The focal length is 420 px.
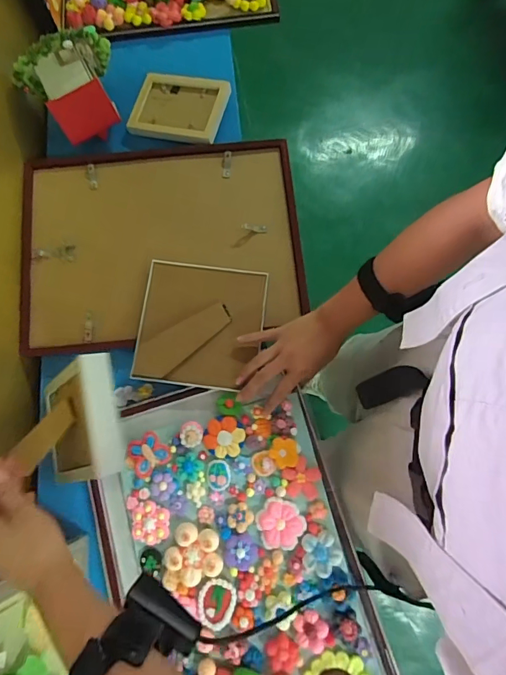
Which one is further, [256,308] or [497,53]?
[497,53]

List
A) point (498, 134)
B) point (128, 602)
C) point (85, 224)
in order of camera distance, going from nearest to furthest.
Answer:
point (128, 602) → point (85, 224) → point (498, 134)

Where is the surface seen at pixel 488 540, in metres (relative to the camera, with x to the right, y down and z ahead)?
(0.120, 0.103, 0.237)

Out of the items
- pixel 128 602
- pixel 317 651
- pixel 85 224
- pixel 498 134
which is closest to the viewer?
pixel 128 602

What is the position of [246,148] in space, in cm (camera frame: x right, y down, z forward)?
(-1.2, -30.5, 65.3)

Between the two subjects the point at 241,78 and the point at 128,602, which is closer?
the point at 128,602

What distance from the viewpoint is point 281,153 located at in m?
0.659

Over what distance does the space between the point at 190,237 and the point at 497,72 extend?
1.670 meters

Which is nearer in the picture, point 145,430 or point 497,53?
point 145,430

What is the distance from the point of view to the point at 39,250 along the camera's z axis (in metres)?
0.622

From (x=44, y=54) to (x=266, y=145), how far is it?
0.352 meters

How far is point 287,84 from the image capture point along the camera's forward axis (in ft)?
5.286

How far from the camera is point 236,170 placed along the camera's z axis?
65.2 centimetres

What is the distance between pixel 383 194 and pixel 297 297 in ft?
3.375

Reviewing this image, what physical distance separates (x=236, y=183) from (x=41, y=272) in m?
0.330

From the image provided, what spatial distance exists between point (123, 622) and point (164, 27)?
2.795ft

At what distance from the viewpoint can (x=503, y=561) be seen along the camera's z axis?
225 millimetres

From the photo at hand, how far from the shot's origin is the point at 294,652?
1.795 feet

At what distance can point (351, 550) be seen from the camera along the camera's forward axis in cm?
57.3

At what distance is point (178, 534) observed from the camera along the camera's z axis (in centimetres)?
56.0

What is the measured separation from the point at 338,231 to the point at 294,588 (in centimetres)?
115.1

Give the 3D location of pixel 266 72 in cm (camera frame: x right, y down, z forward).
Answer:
(5.2, -105.9, 159.8)

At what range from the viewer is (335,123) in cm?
153.1
